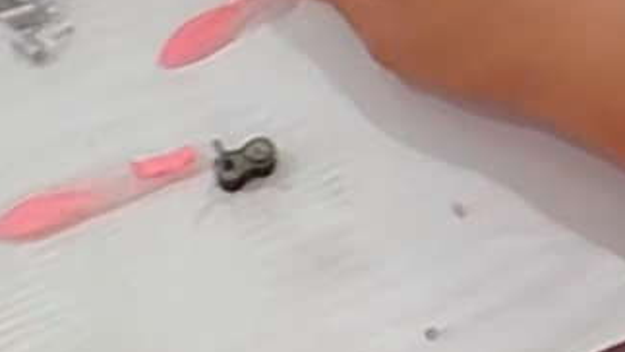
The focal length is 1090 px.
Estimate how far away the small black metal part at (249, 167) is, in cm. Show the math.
Edges: (212, 163), (277, 163)
Real size ~ 2.3 cm
Size in pixels = 277 - 212 = 65 px
Depth = focal length * real size / size in pixels = 1090 * 2.3 / 65 = 38.6 cm
